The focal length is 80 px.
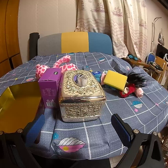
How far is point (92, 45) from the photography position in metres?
1.032

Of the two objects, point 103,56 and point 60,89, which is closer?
point 60,89

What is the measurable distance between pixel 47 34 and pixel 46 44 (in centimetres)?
29.9

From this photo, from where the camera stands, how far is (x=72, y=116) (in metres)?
0.204

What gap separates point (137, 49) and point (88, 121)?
163.7 centimetres

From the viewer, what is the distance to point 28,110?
27.5 centimetres

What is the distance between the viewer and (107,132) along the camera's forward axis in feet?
0.648

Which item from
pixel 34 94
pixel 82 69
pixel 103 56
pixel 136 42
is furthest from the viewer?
pixel 136 42

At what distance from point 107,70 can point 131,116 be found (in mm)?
432

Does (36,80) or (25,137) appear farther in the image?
(36,80)

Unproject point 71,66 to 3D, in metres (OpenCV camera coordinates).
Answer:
(-0.052, -0.080, 0.344)

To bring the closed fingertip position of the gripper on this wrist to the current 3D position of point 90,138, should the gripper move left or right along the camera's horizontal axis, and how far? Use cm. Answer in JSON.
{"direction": "right", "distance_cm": 3.1}

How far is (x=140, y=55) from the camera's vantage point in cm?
124.6

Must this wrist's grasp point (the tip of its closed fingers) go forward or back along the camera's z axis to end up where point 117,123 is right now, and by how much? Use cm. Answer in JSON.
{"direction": "back", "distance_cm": 4.0}

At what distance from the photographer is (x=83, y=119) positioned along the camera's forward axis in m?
0.214

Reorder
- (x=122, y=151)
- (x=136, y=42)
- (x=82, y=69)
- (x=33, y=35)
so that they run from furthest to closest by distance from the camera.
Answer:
(x=136, y=42)
(x=33, y=35)
(x=82, y=69)
(x=122, y=151)

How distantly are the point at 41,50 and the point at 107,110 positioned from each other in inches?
45.79

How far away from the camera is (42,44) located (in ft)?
3.132

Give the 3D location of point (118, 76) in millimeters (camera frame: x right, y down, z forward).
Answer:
(160, -34, 344)

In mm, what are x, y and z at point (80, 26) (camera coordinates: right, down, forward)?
(-30, -939, 1055)

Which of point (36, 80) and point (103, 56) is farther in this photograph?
point (103, 56)

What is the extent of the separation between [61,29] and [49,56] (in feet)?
1.964

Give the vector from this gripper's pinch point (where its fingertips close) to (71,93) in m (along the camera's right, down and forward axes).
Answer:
(-0.020, -0.024, 0.059)

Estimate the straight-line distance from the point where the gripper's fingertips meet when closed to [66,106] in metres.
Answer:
0.064

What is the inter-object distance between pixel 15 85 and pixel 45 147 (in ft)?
1.195

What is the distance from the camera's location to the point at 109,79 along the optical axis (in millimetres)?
352

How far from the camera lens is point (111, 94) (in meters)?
0.359
